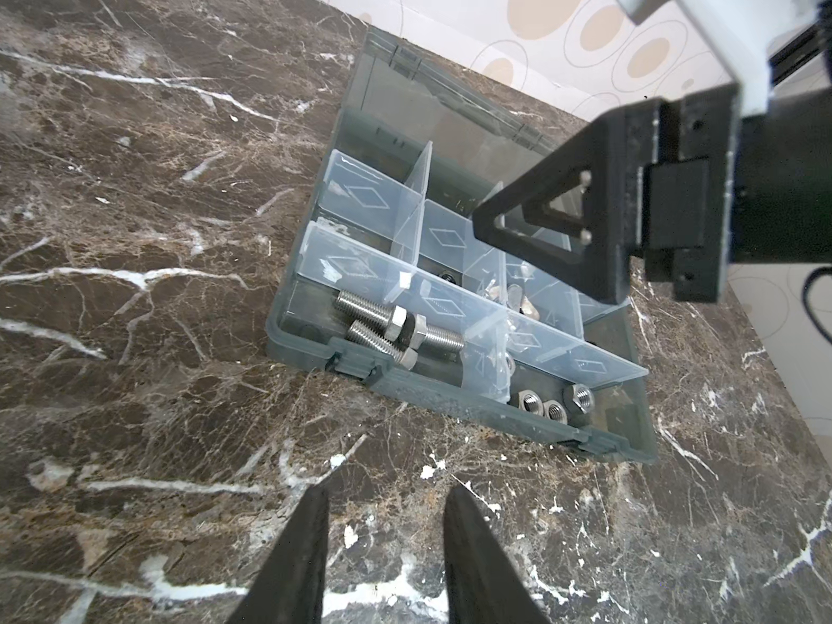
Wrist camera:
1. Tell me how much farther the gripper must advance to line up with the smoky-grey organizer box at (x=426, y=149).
roughly 25.8 cm
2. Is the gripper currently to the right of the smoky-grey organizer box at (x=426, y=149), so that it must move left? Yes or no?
no
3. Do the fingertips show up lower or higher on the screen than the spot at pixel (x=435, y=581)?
higher
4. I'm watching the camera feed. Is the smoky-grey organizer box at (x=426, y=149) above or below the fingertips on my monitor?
above
